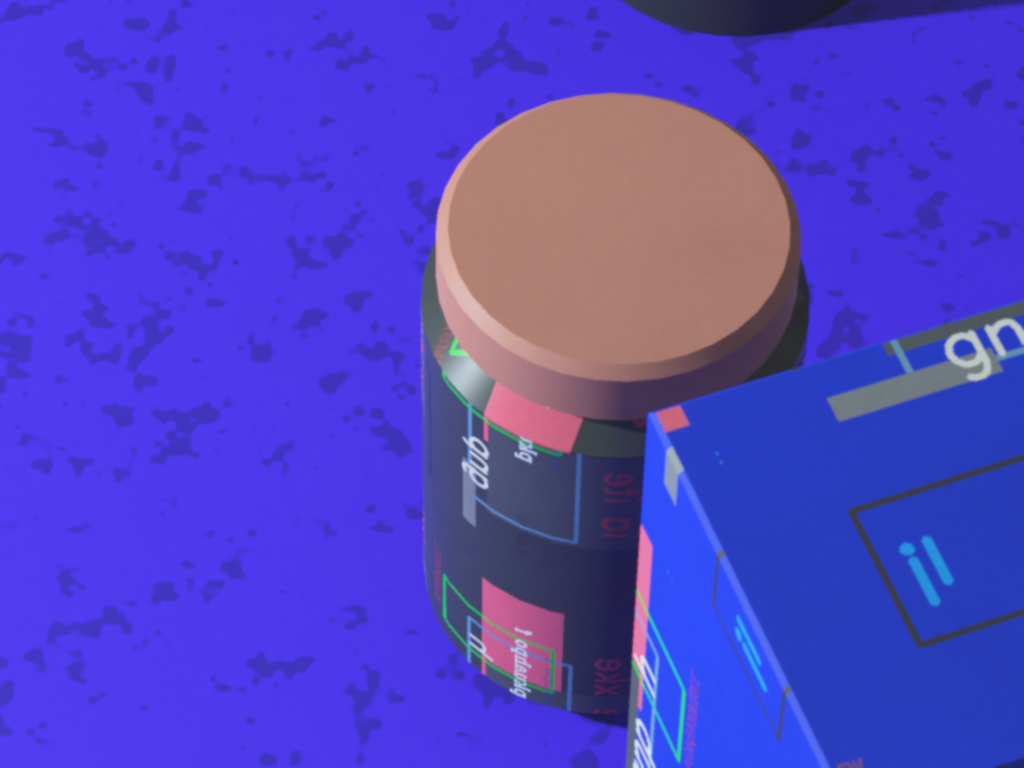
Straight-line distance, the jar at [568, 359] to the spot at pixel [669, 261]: 26 mm.
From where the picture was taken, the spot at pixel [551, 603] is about 741 mm away.
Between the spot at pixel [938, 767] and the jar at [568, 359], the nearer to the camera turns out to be the spot at pixel [938, 767].
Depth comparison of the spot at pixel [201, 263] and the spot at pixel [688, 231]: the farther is the spot at pixel [201, 263].
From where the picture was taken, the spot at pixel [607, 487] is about 709 mm away.
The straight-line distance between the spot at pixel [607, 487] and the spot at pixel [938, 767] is 180 mm.
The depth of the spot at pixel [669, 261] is 701 mm.
